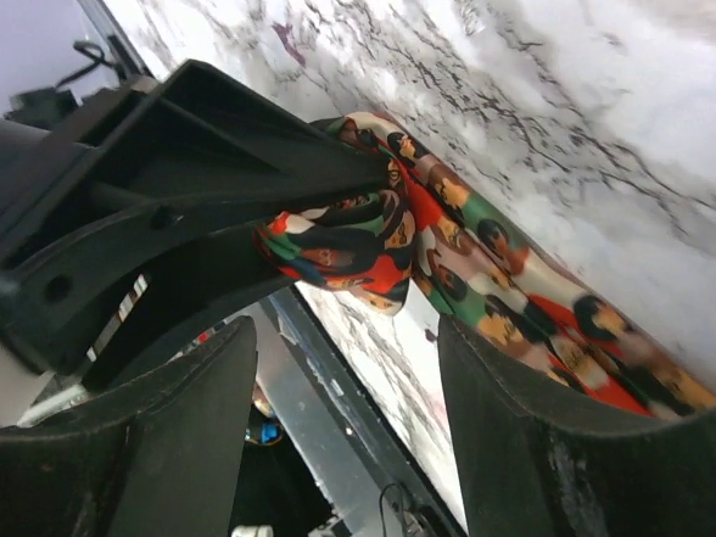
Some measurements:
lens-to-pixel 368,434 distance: 404 mm.
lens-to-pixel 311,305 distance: 372 mm.
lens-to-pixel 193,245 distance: 195 mm.
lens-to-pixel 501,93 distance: 124 mm.
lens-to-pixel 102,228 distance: 124 mm.
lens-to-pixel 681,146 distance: 92 mm.
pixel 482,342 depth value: 114 mm.
